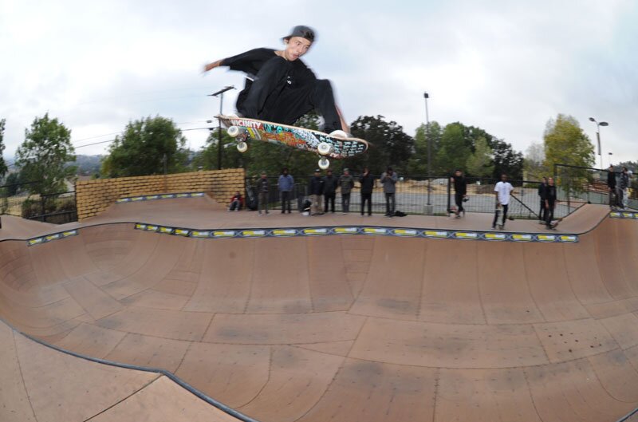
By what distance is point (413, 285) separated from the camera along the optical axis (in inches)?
357

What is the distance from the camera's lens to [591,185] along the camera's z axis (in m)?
14.7

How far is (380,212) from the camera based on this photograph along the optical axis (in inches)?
529

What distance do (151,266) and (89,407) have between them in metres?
6.82

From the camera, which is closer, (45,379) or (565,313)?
(45,379)

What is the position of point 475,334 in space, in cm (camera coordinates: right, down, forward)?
(288, 227, 759)

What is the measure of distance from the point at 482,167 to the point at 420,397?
6001cm

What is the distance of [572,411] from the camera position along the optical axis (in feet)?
19.2

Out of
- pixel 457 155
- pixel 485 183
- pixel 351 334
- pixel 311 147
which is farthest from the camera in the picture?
pixel 457 155

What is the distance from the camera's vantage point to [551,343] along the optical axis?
24.1ft

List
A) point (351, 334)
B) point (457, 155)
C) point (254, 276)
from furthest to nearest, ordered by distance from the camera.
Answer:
point (457, 155) > point (254, 276) > point (351, 334)

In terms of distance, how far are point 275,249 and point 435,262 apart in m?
3.82

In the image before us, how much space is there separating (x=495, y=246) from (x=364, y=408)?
524cm

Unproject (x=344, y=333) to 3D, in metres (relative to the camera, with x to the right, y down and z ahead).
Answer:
(0.47, 2.32, 7.80)

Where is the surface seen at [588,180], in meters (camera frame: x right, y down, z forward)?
(9.76, -1.10, 14.99)

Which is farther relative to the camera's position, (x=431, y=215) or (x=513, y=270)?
(x=431, y=215)

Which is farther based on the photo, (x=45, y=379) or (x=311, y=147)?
(x=311, y=147)

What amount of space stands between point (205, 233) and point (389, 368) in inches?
239

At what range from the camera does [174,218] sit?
1370cm

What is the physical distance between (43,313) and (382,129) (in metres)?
25.8

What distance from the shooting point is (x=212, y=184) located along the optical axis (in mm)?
16906

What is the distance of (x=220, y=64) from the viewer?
13.2 metres

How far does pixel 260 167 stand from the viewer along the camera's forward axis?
27438 mm
